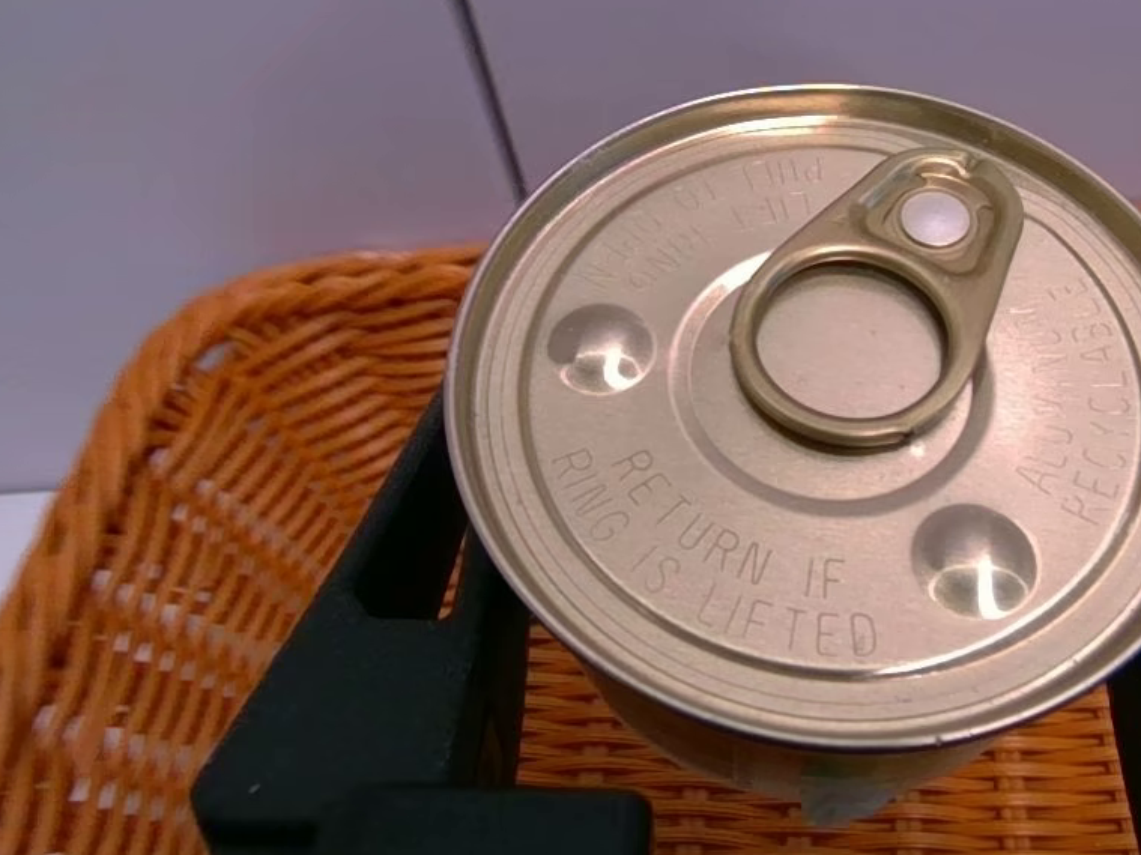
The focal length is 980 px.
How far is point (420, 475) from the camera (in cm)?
9.7
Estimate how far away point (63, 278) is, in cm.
23.4
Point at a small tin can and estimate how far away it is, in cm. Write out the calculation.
Position in the image: (842, 383)
Endpoints: (604, 141), (1078, 693)
Apparent size = √((1078 - 604)² + (693 - 141)²) = 728 px
Real size ≈ 6.8 cm
Distance from the camera = focal length × real size / apparent size = 980 × 6.8 / 728 = 9.2 cm
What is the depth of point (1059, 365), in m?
0.088
